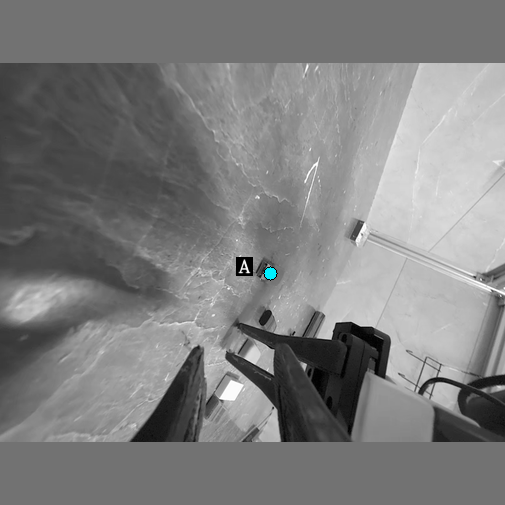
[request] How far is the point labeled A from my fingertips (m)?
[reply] 0.093 m
